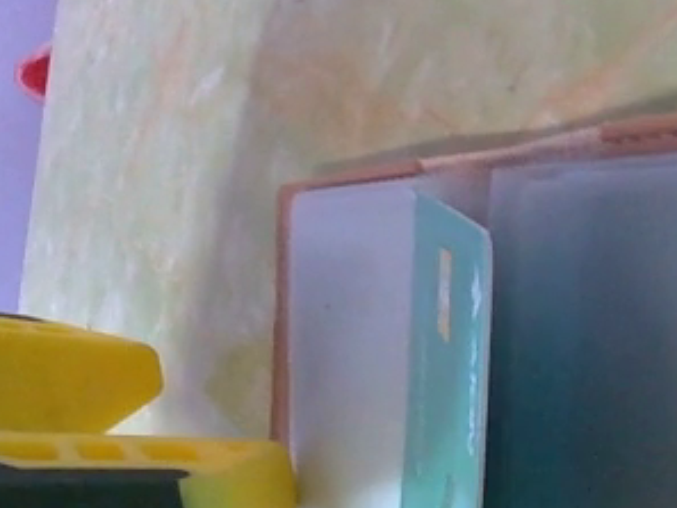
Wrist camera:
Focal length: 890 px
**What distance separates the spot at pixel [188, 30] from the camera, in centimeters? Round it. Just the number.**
31

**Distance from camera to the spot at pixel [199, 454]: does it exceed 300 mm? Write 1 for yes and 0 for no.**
0

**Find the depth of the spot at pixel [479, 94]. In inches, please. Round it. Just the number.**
6

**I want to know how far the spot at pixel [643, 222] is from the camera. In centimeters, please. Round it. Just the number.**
11

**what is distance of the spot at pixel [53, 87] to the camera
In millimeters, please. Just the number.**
530

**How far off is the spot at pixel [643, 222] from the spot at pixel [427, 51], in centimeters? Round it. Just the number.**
7

